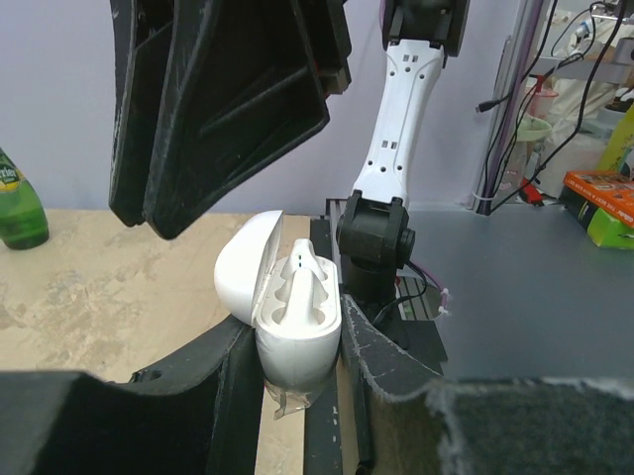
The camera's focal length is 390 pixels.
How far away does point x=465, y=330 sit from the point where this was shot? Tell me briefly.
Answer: Roughly 19.0 inches from the viewpoint.
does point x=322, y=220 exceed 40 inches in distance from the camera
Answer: no
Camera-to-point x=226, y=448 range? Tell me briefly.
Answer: Roughly 2.9 inches.
